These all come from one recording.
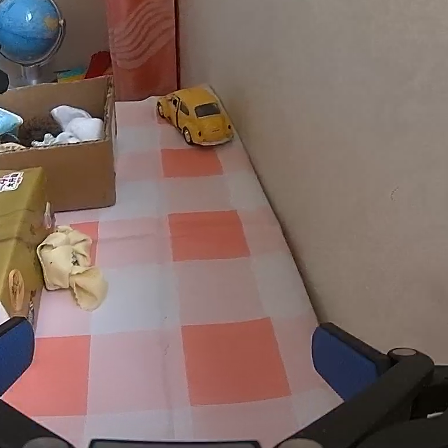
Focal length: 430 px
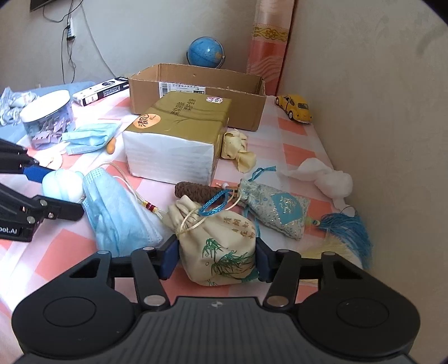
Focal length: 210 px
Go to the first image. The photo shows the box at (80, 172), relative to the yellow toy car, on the left.
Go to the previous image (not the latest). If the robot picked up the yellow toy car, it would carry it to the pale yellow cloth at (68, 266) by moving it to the left in the frame.
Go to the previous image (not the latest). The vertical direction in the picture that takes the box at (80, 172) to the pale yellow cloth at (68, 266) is down.
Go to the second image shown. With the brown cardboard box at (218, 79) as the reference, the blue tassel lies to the right in the picture.
